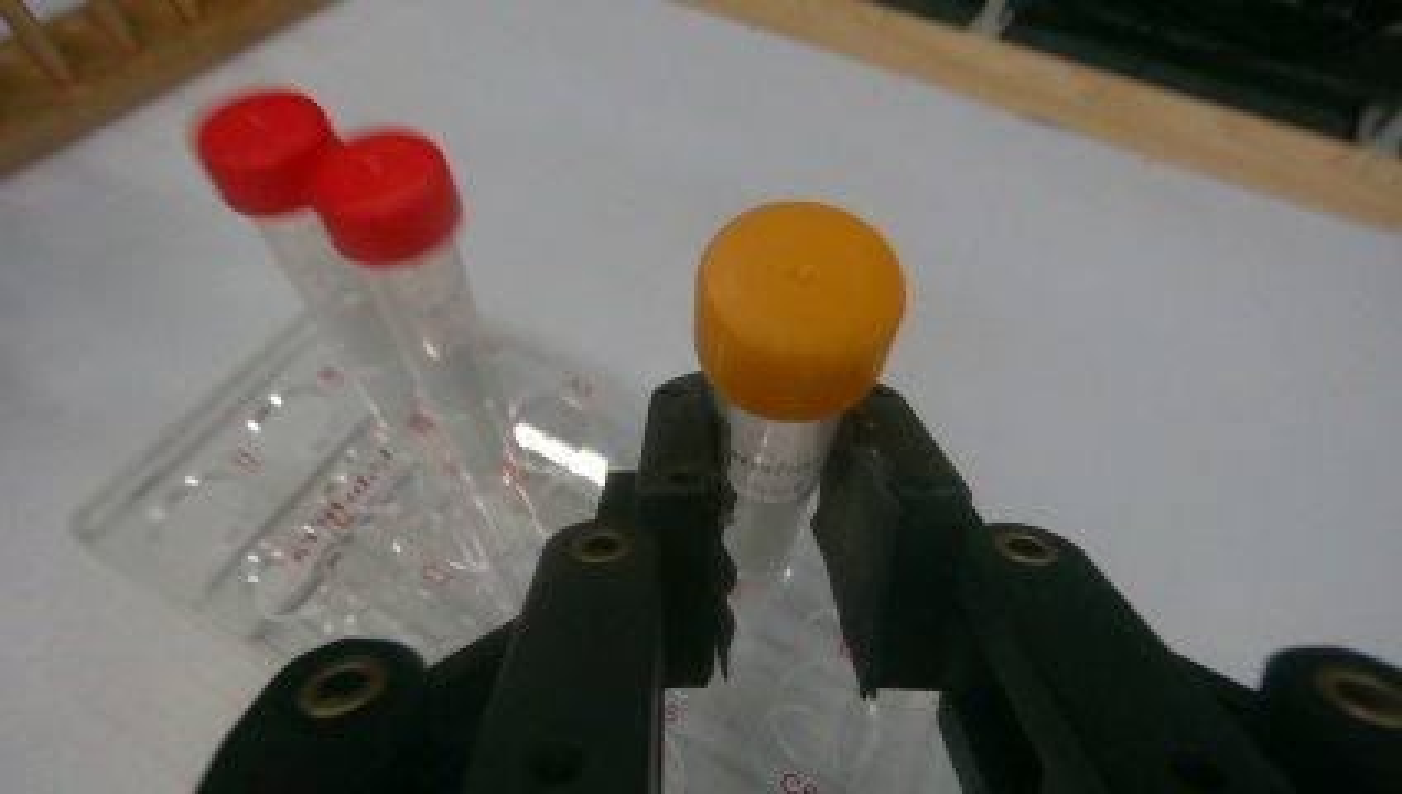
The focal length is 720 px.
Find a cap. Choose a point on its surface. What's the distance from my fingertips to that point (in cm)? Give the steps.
Where the fingertips would meet: pixel (756, 438), depth ≈ 11.2 cm
Cap: pixel (388, 203), depth ≈ 10.4 cm
Forward = object depth - fingertip depth = 10.4 - 11.2 = -0.8 cm
Right of the fingertips ≈ -5.4 cm
Down from the fingertips ≈ -3.5 cm
Distance = √(forward² + right² + down²) = √((-0.8)² + (-5.4)² + (-3.5)²) = 6.5 cm
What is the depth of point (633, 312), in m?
0.260
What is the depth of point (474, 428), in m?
0.151
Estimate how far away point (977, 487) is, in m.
0.223
